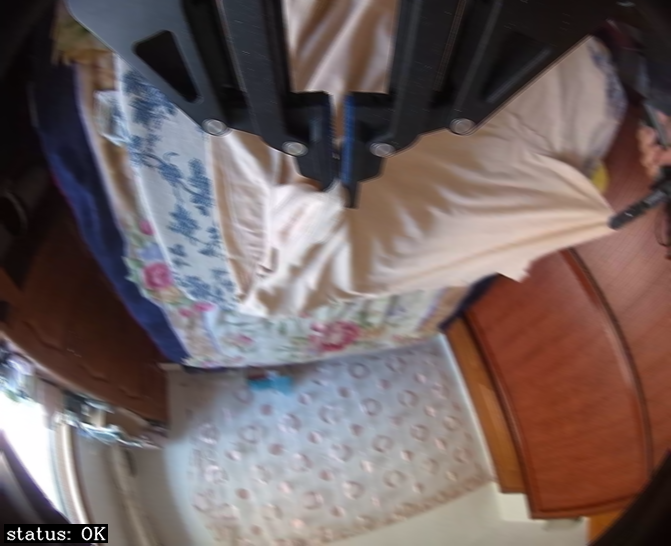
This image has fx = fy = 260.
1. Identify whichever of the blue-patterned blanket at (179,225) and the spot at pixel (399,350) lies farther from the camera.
The spot at pixel (399,350).
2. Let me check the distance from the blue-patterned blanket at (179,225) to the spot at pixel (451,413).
2.27 m.
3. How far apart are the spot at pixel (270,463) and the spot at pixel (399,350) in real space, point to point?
1.38 m.
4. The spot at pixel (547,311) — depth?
0.81 m.
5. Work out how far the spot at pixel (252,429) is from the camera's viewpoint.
1.49 m.
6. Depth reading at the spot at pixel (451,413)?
1.77 m.
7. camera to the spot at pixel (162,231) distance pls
0.20 m.
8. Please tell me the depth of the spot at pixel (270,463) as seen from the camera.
1.36 m.
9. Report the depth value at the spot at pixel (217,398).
1.55 m.
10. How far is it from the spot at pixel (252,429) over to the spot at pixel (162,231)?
1.81 m.
